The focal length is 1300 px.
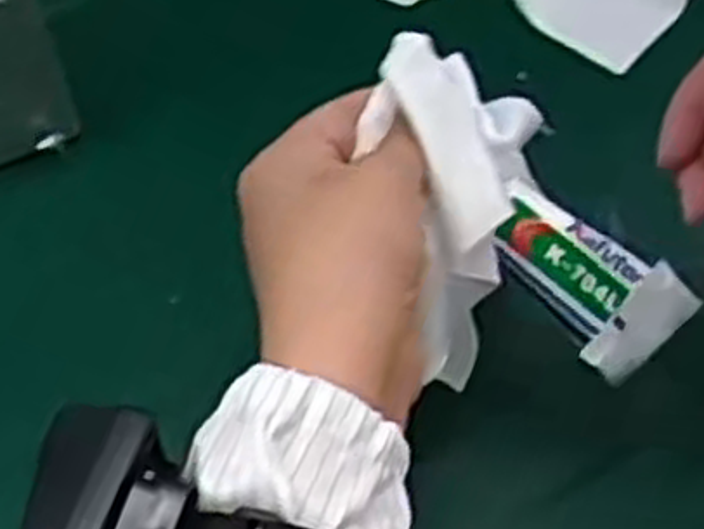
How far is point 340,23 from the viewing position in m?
0.641

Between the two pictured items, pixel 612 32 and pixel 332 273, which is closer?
pixel 332 273

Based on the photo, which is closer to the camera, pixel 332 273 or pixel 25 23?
pixel 332 273

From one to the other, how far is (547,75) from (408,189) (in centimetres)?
20.2

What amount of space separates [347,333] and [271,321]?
2.4 cm

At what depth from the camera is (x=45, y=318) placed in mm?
497

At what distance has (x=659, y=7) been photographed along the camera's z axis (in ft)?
1.936

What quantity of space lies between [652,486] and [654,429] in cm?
2.3

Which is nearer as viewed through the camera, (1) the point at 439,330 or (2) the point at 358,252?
(2) the point at 358,252

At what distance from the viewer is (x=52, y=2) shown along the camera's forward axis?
0.678 meters

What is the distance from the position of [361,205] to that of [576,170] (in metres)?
0.189

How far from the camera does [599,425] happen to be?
0.477 meters

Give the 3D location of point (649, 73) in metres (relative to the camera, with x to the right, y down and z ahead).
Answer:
(0.132, -0.084, 0.582)

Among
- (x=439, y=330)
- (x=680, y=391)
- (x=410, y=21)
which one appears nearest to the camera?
(x=439, y=330)

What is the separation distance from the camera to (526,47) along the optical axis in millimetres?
580

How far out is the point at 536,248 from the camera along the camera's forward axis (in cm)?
42.4

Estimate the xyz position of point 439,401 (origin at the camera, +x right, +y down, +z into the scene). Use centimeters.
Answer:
(3.2, 5.1, 47.9)

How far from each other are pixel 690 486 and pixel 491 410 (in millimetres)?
75

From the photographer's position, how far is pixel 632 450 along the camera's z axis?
47.0 centimetres

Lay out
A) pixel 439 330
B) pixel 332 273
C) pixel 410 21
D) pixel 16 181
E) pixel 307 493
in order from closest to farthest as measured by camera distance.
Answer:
pixel 307 493
pixel 332 273
pixel 439 330
pixel 16 181
pixel 410 21

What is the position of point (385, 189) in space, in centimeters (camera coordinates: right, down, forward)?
(1.0, -2.2, 39.0)

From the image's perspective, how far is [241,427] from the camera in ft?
1.136

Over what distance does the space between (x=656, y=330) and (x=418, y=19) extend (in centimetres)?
24.6
